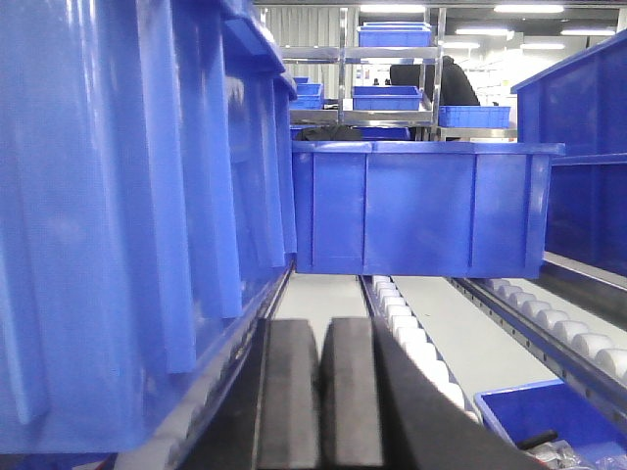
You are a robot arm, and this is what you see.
Query: Note to self: check how much farther the roller track at (411,333) is from the camera than the surface at (116,69). (in m)
Result: 0.262
Query: How long would a straight line from the surface at (560,105) to the roller track at (411,333) be in m?
Result: 0.542
Query: If I'm looking through this camera, how far away is the surface at (115,214) in m?
Result: 0.172
Query: How far would I have to move to get from the surface at (400,371) to the surface at (474,156) in a straight line in m?
Result: 0.563
Query: How far off is the surface at (474,156) from whoever took this picture in m?
Result: 0.608
